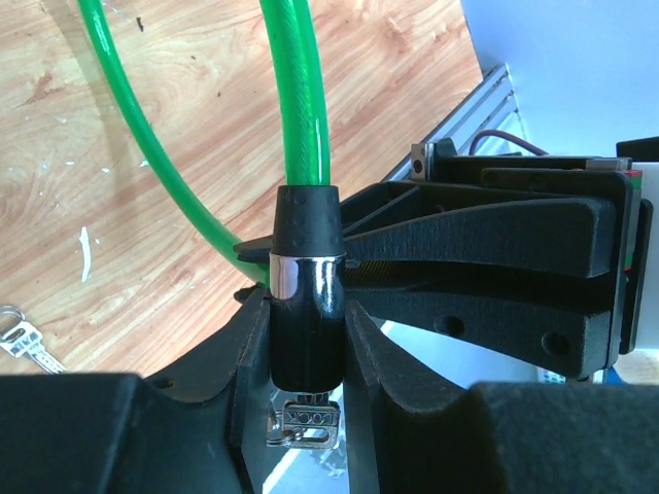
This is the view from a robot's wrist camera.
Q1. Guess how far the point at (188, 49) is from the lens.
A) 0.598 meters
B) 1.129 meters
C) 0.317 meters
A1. C

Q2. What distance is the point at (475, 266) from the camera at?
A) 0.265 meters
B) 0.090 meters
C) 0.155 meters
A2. C

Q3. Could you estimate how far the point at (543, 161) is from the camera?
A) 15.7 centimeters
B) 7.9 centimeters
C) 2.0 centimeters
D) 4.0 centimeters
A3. A

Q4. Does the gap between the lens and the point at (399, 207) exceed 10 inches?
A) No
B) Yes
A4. A

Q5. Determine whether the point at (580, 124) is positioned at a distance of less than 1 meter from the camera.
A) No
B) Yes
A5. B

